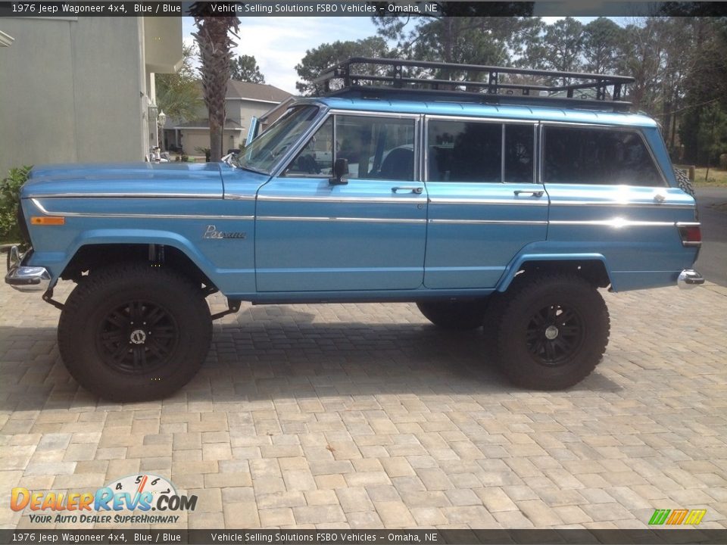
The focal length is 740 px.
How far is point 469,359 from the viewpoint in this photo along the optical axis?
21.1ft

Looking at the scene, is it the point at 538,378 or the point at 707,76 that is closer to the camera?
the point at 538,378

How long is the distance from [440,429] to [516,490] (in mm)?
874

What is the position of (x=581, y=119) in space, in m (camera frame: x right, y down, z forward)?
(1.69, -1.19, 5.73)

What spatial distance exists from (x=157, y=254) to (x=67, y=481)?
175cm

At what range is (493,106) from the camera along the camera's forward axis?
5727mm

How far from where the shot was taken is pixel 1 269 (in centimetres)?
897

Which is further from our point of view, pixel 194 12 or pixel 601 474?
pixel 194 12

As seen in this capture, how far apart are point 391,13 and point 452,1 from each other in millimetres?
1970

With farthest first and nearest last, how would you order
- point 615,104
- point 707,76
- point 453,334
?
point 707,76 → point 453,334 → point 615,104

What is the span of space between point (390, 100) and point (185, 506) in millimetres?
3256

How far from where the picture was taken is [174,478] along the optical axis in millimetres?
4031

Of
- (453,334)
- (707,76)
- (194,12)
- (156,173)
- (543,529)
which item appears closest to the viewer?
(543,529)

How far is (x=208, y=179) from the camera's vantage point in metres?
5.14

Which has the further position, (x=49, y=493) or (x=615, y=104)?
(x=615, y=104)

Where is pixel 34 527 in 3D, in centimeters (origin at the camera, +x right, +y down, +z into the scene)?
(-157, 122, 352)

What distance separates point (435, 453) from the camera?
14.8 ft

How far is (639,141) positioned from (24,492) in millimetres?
4925

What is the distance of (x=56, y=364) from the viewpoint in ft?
18.8

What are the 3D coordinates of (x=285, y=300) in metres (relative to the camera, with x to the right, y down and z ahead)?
(-0.56, 0.20, 5.30)

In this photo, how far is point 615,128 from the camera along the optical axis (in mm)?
5777

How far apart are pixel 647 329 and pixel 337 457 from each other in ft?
15.3

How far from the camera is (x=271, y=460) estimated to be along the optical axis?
4.31m
